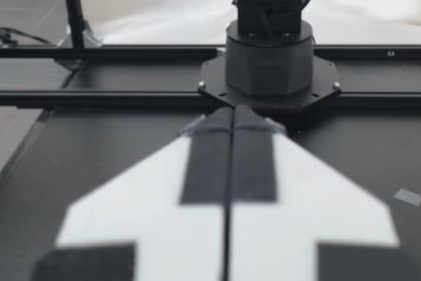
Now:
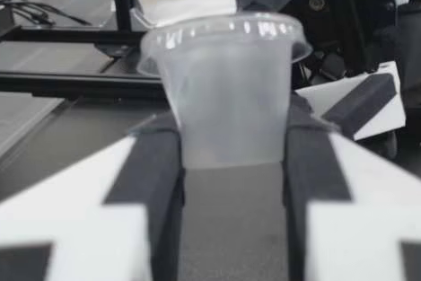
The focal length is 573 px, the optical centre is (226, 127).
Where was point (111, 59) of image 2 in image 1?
[71, 72]
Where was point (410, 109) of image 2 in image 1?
[291, 109]
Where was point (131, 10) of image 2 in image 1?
[83, 32]
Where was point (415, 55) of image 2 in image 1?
[293, 72]
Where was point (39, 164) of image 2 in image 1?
[45, 163]
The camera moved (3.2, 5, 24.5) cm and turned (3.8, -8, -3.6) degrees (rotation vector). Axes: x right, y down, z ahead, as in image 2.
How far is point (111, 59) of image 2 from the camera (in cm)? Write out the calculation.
Match in image 1: (71, 72)
Lens distortion: small
Corrected for the turn = (71, 72) rotated by (-3.8, 8, 3.6) degrees = (157, 104)
Disparity in x = 157 - 111 = 46 px
Pixels from centre = 157 - 226 = -69 px
Depth = (focal length * move right - pixels from centre * move ahead) / disparity = (573 * 3.2 - (-69) * 24.5) / 46 = (1833.6 - (-1690.5)) / 46 = 3524.1 / 46 = 76.6 cm
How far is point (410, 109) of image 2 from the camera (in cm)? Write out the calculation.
Match in image 1: (291, 109)
Lens distortion: small
Corrected for the turn = (291, 109) rotated by (-3.8, 8, 3.6) degrees = (374, 154)
Disparity in y = 154 - 109 = 45 px
Pixels from centre = 154 - 127 = 27 px
Depth = (focal length * move down - pixels from centre * move ahead) / disparity = (573 * 5 - 27 * 24.5) / 45 = (2865 - 661.5) / 45 = 2203.5 / 45 = 49.0 cm
